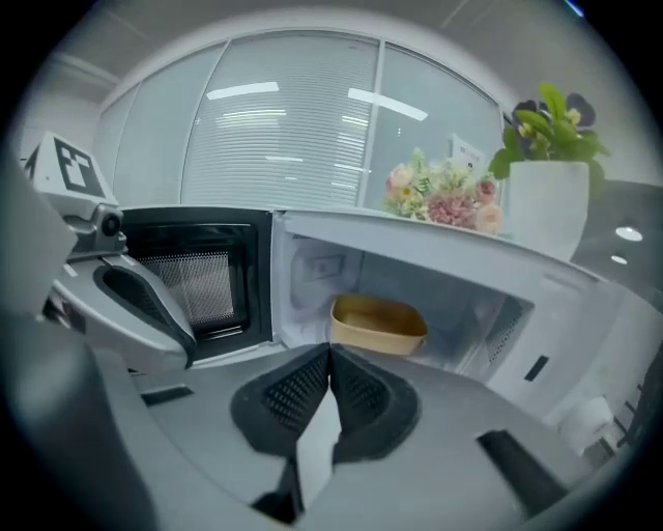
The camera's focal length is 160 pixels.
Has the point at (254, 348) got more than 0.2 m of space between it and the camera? yes
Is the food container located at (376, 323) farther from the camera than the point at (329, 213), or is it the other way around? the food container located at (376, 323)
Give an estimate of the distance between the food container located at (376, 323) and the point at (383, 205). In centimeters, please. about 22.8 cm
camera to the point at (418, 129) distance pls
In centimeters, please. about 65.9 cm
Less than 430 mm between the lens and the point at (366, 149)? no
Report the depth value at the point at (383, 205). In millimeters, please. about 243 mm
